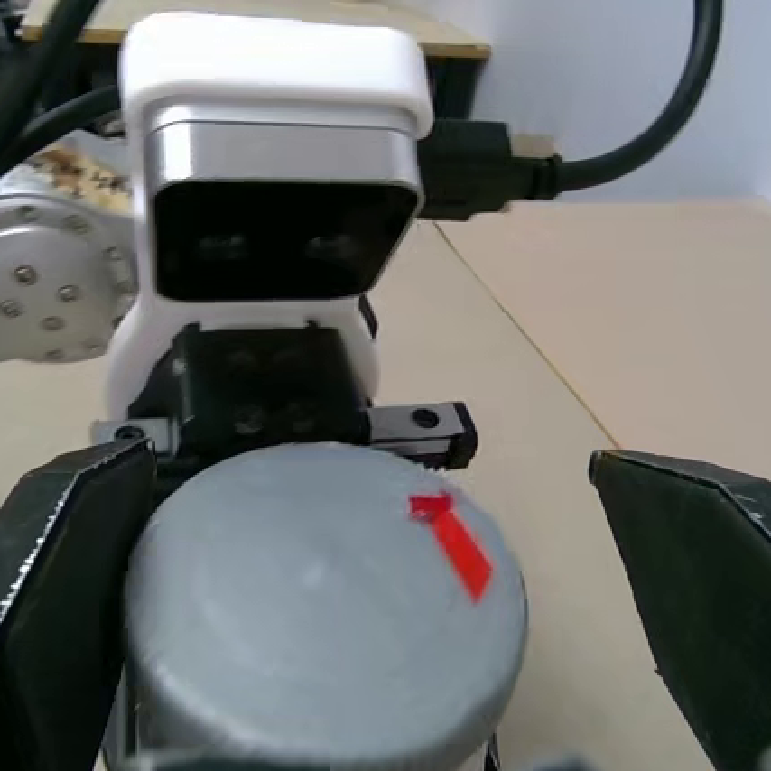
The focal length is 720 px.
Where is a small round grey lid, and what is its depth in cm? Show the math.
Position in the image: (307, 627)
Endpoints: (131, 571), (521, 645)
Span in the image = √((521 − 131)² + (645 − 571)²) = 397 px
Physical span ≈ 4.6 cm
Depth = focal length × physical span / span in the image = 720 × 4.6 / 397 = 8.3 cm
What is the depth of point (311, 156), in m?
0.103
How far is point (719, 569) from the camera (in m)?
0.074
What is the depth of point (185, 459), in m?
0.132
